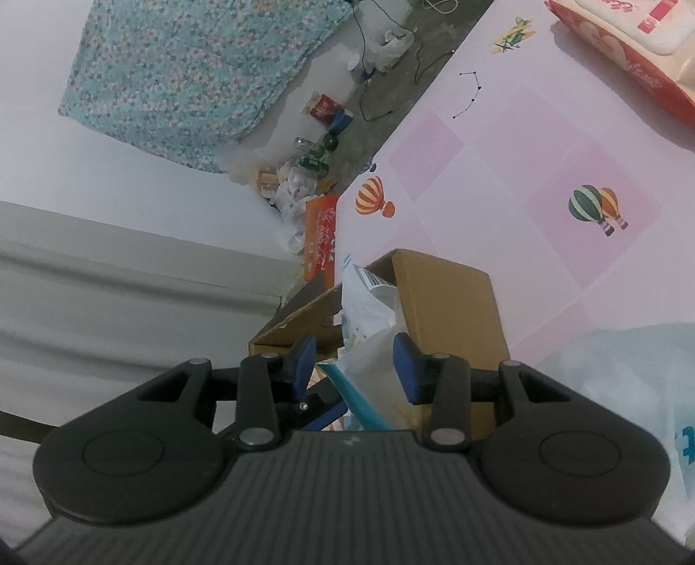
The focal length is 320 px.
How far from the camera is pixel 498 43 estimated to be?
0.288 metres

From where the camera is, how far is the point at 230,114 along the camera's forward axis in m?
1.619

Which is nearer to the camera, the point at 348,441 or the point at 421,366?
the point at 348,441

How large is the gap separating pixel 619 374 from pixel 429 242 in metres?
0.230

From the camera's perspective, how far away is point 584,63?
0.202 m

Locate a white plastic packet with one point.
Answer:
(374, 361)

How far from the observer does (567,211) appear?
0.223 m

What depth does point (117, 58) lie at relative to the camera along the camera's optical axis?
1.088 m

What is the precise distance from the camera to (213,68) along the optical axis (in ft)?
4.450

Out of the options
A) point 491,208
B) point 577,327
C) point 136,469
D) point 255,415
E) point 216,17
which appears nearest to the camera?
point 136,469

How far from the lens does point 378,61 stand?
128.9 cm

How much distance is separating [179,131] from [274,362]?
202.1 cm

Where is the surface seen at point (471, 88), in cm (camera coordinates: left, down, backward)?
(-13.7, -21.8, -31.8)

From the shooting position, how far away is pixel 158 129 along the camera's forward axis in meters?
1.544

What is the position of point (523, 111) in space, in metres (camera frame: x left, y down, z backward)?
(-0.170, -0.163, -0.263)

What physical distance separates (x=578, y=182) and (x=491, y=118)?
0.409 ft

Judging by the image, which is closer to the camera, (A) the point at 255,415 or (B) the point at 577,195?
(A) the point at 255,415

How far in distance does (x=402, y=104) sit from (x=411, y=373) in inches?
49.28
